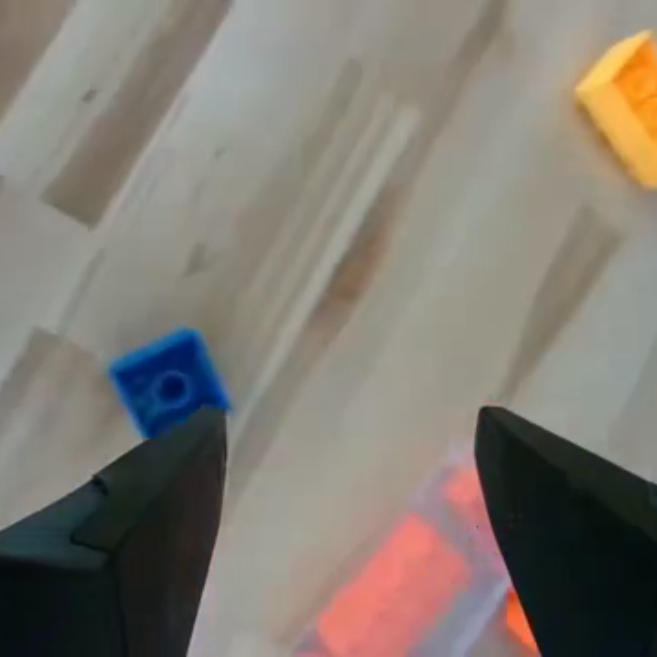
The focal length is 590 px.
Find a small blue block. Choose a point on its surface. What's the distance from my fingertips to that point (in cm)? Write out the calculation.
Where the fingertips would meet: pixel (361, 437), depth ≈ 11.0 cm
Small blue block: pixel (166, 385), depth ≈ 21.3 cm
Forward = object depth - fingertip depth = 21.3 - 11.0 = 10.3 cm
Right of the fingertips ≈ -6.0 cm
Down from the fingertips ≈ 0.0 cm
Total distance = sqrt(forward^2 + right^2 + down^2) = sqrt(10.3^2 + (-6.0)^2 + 0.0^2) = 11.9 cm
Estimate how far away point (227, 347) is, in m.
0.23
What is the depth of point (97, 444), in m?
0.22
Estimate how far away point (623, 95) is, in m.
0.26
